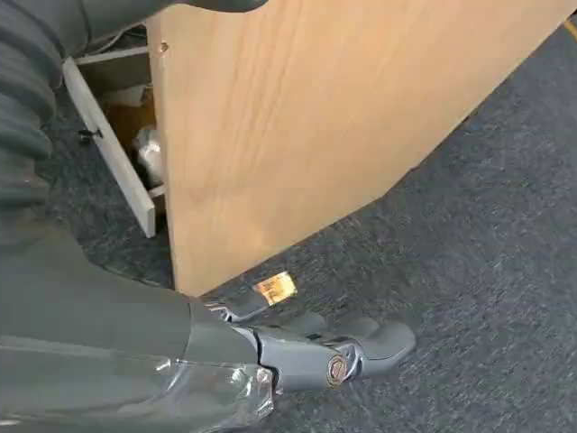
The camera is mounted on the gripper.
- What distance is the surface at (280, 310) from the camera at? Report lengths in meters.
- That's 0.842 meters.
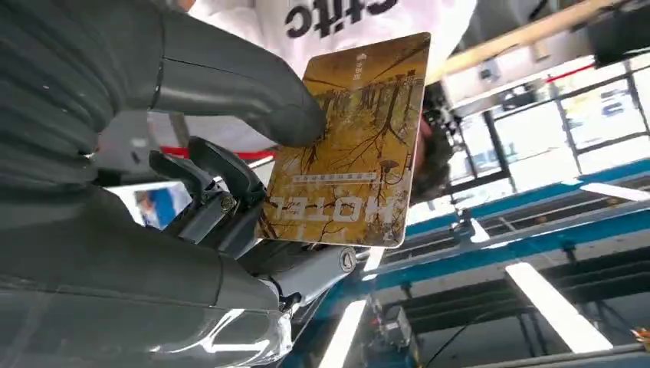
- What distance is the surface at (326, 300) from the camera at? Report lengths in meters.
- That's 4.155 meters.
